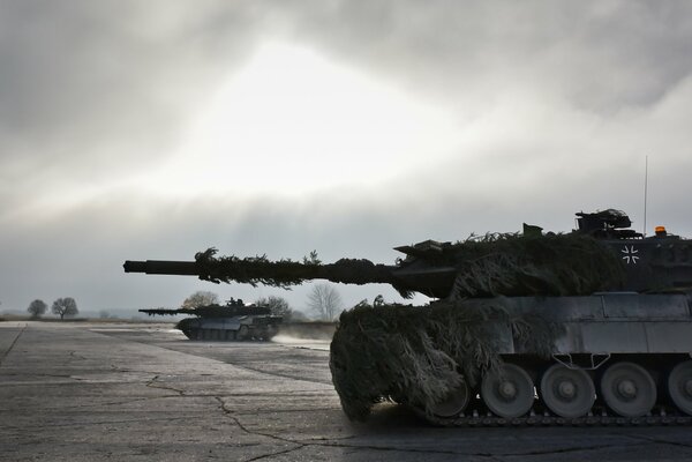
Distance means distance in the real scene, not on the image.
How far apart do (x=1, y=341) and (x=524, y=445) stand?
107ft

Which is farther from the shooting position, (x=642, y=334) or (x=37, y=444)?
(x=642, y=334)

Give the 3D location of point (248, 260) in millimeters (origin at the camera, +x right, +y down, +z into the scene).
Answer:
(-1489, 449, 9305)

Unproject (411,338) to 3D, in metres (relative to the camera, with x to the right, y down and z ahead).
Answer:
(0.86, 1.43, 8.06)

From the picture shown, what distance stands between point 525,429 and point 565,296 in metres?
1.92

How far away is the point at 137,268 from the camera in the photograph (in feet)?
31.8

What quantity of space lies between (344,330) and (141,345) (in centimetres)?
2473

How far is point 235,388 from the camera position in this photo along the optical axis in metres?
12.6

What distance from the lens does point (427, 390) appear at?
25.0 ft

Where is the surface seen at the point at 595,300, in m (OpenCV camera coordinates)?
(3.48, 0.97, 8.50)

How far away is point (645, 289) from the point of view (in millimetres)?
8969

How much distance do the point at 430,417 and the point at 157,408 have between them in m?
4.52

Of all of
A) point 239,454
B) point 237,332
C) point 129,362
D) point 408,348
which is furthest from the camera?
point 237,332

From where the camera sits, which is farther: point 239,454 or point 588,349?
point 588,349

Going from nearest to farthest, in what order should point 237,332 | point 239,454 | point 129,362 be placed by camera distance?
1. point 239,454
2. point 129,362
3. point 237,332

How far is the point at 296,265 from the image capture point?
30.9 ft

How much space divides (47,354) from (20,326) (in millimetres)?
52416

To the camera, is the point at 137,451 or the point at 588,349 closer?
the point at 137,451

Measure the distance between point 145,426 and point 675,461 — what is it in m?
6.28

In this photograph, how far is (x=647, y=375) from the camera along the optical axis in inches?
334

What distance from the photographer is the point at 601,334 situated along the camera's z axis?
8328 mm

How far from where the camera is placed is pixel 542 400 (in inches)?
332

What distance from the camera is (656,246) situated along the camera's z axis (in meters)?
9.20
